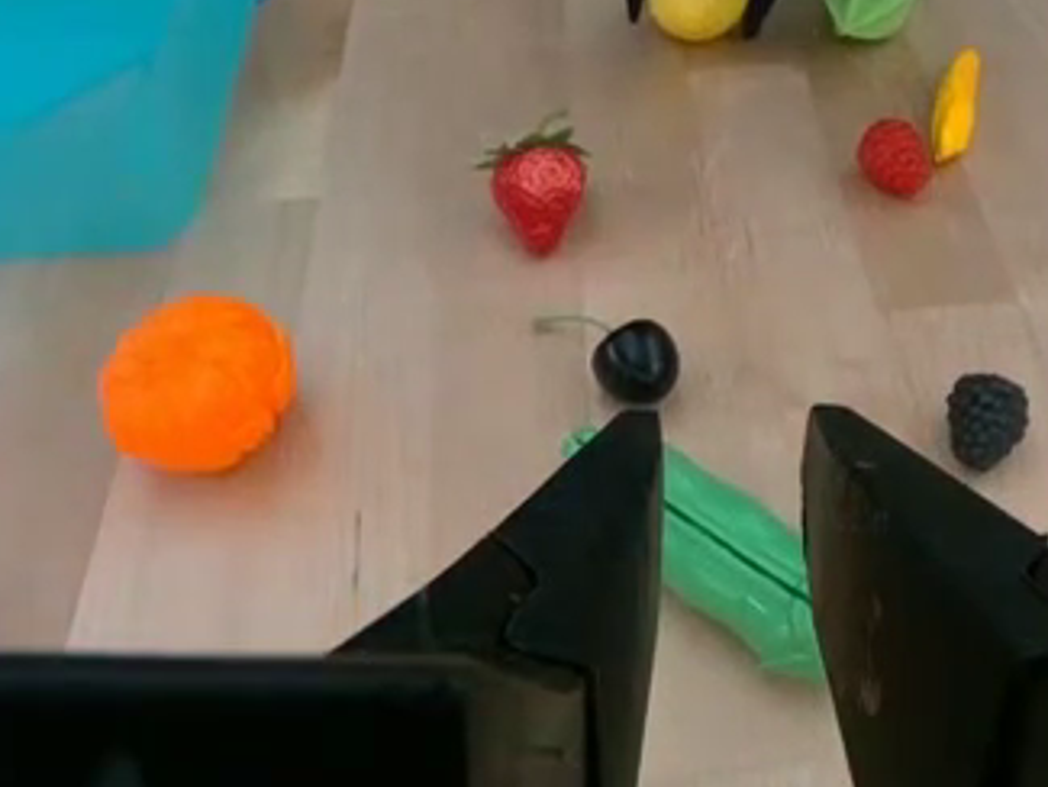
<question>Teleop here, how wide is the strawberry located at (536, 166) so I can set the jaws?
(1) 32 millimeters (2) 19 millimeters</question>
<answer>(1)</answer>
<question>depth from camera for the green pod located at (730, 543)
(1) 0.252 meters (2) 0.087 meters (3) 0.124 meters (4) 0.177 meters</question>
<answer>(1)</answer>
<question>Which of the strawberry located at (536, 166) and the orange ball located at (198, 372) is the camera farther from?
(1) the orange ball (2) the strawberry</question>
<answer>(2)</answer>
